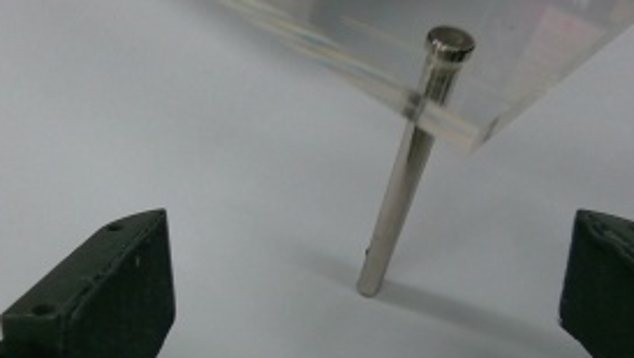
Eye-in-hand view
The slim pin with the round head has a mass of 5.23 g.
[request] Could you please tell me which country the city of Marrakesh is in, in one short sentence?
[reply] Marrakesh is in Morocco.
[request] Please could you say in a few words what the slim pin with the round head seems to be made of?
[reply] Shiny metal
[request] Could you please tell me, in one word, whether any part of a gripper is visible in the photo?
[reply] Yes
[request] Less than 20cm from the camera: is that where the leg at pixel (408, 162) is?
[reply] yes
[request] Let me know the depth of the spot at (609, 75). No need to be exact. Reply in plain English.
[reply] Close to 16cm.
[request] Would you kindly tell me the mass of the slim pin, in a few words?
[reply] 5.23 g
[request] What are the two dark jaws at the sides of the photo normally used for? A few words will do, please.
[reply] Gripping and holding objects
